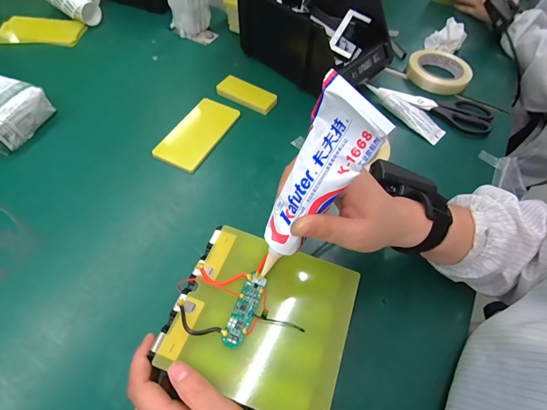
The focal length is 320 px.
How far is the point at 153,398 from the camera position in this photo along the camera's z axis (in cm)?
23.6

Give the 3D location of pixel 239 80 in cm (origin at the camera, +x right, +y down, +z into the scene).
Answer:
(-5.6, -21.0, 53.4)

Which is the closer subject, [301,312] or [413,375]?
[301,312]

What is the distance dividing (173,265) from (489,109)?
55.8cm

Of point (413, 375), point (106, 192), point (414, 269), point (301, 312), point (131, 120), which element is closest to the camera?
point (301, 312)

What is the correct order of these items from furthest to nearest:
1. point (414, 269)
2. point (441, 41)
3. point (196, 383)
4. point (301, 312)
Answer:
1. point (441, 41)
2. point (414, 269)
3. point (301, 312)
4. point (196, 383)

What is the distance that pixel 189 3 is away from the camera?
563 millimetres

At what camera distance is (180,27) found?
0.607 meters

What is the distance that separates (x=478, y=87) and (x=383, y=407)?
700mm

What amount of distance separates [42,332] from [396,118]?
550 millimetres

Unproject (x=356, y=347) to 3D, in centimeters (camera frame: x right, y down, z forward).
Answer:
(8.6, 14.8, 32.6)

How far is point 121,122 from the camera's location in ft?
1.601

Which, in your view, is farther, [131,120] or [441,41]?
[441,41]

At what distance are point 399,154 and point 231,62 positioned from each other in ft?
1.115

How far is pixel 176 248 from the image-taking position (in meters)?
0.379

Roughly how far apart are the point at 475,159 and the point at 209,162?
1.329ft

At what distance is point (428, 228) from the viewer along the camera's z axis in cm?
27.6

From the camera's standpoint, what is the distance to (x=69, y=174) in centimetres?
43.3

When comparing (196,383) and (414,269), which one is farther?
(414,269)

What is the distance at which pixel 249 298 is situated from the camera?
279mm

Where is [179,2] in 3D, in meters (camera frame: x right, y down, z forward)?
(-0.168, -0.362, 0.567)

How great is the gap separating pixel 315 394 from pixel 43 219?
0.373 m

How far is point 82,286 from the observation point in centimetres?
35.5
